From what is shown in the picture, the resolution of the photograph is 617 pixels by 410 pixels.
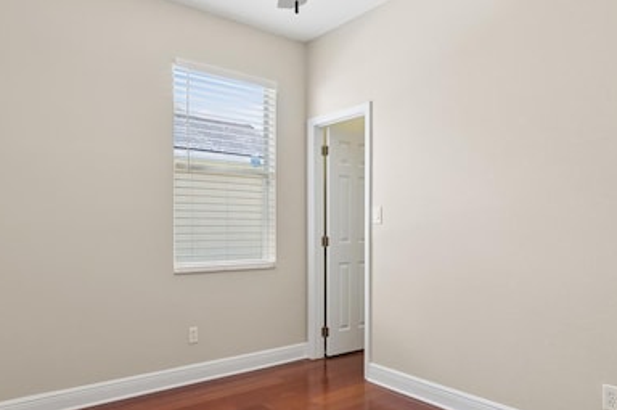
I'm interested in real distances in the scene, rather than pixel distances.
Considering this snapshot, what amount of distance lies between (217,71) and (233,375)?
2.46 meters

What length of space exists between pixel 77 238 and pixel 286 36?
97.4 inches

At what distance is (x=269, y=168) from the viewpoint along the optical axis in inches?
157

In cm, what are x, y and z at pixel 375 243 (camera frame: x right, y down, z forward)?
(52, 32, 358)

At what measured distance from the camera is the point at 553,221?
255 cm

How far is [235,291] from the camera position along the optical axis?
3691mm

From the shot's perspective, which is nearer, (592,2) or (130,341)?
(592,2)

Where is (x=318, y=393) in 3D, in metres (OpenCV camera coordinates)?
(0.07, 1.39, 3.23)

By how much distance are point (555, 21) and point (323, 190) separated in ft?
7.24

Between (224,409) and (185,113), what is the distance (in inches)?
86.1

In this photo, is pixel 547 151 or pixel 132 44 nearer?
pixel 547 151

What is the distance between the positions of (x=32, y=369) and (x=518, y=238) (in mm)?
3085

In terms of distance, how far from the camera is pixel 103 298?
9.89 feet

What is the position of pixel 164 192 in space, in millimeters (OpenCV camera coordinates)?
(-1087, -88, 3356)

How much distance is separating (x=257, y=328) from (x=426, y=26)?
2667 millimetres

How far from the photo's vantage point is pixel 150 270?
10.7 feet

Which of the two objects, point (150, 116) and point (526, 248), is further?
point (150, 116)

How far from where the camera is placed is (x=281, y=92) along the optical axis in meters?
4.09

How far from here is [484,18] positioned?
2944mm

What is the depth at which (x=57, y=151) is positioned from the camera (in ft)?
9.47

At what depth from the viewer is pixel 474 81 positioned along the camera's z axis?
9.77ft
